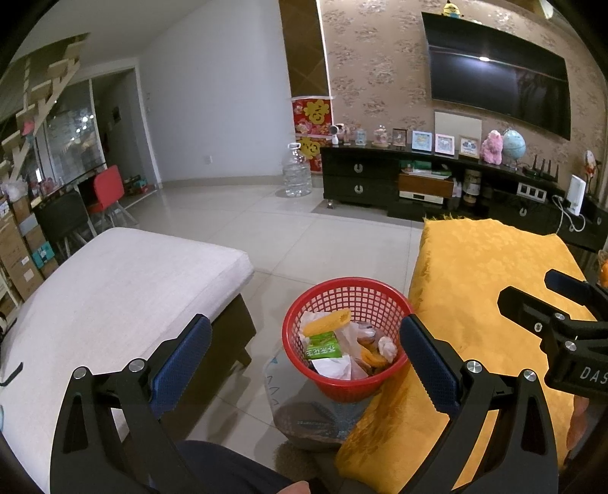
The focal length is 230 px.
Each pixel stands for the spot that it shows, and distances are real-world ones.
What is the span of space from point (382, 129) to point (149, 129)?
10.010 feet

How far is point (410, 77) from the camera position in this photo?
3.723ft

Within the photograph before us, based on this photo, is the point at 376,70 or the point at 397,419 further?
the point at 376,70

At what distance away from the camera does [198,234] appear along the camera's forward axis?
1.485 meters

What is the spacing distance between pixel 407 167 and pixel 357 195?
0.365m

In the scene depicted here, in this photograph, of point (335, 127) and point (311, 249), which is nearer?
point (311, 249)

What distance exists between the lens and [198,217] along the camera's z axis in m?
1.723

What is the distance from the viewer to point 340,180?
1.375 m

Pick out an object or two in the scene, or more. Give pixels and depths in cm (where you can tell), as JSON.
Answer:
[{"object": "tiled floor", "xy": [274, 231], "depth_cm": 137.5}, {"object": "yellow wrapper", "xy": [326, 322], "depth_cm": 34.3}, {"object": "red mesh basket", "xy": [373, 292]}, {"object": "yellow cloth", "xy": [490, 266], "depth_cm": 39.0}, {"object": "water jug", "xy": [296, 176]}, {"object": "black TV cabinet", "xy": [380, 182], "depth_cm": 129.2}]

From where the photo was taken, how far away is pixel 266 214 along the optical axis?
157.9 cm

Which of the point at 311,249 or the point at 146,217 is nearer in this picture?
the point at 311,249

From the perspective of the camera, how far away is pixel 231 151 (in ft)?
6.998

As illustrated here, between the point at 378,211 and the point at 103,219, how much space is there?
241.7 centimetres

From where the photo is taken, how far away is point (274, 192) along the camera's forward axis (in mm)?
1917

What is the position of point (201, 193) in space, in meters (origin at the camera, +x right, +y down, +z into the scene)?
(-1.064, -0.613, 2.234)

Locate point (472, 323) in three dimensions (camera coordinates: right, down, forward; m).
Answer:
(0.270, 0.113, 0.291)

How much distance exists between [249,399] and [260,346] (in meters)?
0.197

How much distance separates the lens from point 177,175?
266.8 cm
